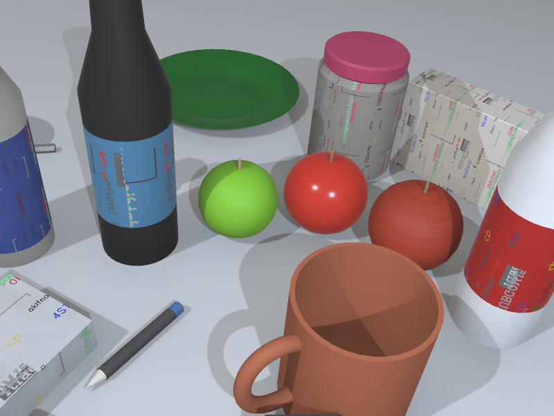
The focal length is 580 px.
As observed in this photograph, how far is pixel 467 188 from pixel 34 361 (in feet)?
1.268

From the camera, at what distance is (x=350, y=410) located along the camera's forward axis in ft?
1.050

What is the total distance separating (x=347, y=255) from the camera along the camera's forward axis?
1.173 feet

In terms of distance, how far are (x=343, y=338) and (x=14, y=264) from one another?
9.85 inches

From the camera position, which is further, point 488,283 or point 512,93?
point 512,93

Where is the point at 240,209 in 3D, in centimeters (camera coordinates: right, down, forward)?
(-2.8, 0.1, 44.2)

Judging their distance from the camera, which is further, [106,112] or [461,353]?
[461,353]

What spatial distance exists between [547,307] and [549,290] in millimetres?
79

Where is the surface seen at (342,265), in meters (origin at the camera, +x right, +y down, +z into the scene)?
(0.041, 0.036, 0.363)

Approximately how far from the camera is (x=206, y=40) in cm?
75.8

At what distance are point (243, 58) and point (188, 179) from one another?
0.226 metres

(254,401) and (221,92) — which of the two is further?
(221,92)

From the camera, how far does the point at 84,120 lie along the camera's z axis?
37.9cm

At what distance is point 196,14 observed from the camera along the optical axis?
820 millimetres

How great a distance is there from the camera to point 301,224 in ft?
1.556

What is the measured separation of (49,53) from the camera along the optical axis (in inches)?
27.57

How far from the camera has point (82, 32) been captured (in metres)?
0.750
